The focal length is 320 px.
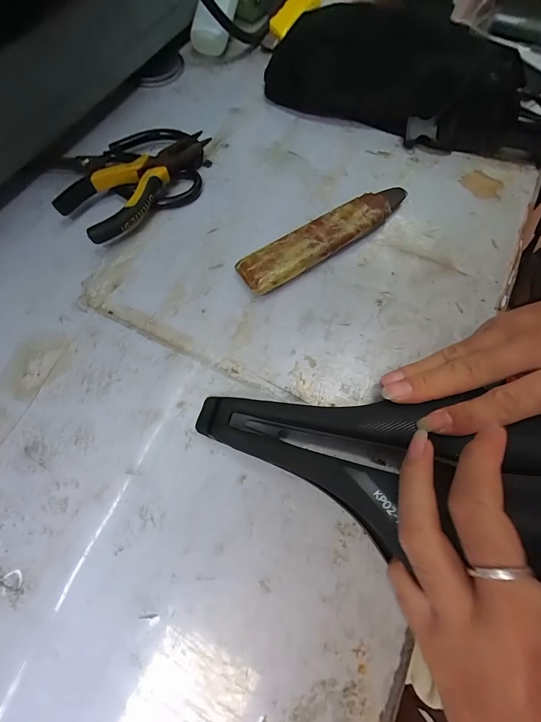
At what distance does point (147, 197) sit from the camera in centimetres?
30.0

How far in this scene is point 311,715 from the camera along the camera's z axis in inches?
7.17

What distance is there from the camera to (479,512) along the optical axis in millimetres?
135

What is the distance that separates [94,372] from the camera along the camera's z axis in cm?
25.5

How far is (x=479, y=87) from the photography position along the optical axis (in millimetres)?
335

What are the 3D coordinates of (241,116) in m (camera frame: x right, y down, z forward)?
(-0.034, -0.291, 0.382)

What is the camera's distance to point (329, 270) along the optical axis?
0.298 meters

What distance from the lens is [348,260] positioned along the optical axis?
0.992 ft

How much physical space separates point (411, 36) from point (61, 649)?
0.788 metres

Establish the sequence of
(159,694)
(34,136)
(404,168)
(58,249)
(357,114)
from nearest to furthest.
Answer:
(159,694) < (58,249) < (404,168) < (357,114) < (34,136)

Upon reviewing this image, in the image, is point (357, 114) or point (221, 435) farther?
point (357, 114)

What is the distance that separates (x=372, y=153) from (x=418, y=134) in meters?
0.053

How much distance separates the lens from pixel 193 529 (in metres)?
0.216

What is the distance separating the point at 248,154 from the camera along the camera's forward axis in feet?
1.188

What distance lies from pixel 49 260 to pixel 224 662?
1.102 feet

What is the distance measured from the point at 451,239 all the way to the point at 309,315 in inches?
6.69

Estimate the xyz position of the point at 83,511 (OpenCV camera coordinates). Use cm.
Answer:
(-12.7, 10.2, 21.8)

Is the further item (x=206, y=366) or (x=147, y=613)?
(x=206, y=366)

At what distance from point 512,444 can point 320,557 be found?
0.141 m

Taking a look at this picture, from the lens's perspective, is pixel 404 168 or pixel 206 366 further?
pixel 404 168

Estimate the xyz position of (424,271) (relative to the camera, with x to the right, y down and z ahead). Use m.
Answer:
(0.143, -0.083, 0.298)

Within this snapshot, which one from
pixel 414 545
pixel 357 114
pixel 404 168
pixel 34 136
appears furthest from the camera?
pixel 34 136

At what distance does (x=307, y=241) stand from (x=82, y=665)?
1.095 feet
